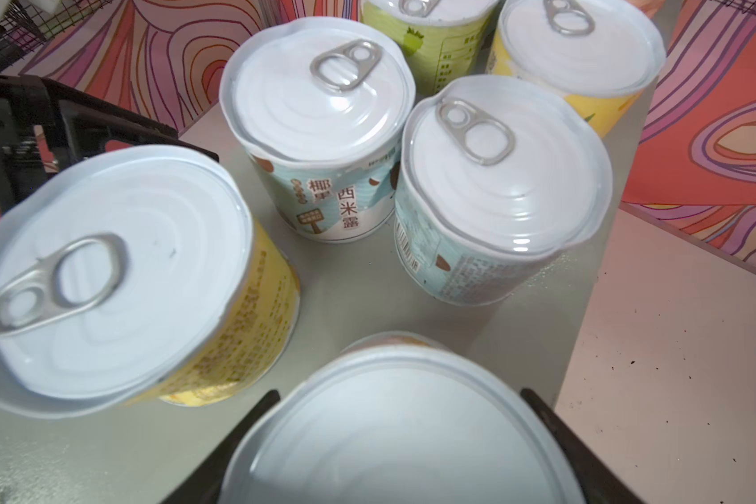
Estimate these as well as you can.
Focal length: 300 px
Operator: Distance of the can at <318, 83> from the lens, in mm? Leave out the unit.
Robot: 120
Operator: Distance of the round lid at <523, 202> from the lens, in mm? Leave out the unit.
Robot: 103
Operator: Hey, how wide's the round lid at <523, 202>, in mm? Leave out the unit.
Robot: 75
